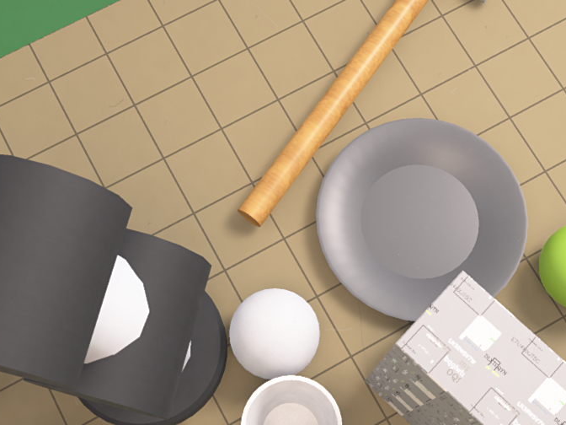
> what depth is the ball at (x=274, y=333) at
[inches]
It's about 27.9 in away.
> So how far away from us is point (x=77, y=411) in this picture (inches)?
The depth is 30.1 in.
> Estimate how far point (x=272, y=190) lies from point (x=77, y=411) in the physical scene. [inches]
Looks like 9.6 in.
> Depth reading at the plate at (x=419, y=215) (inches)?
Estimated at 31.7 in.
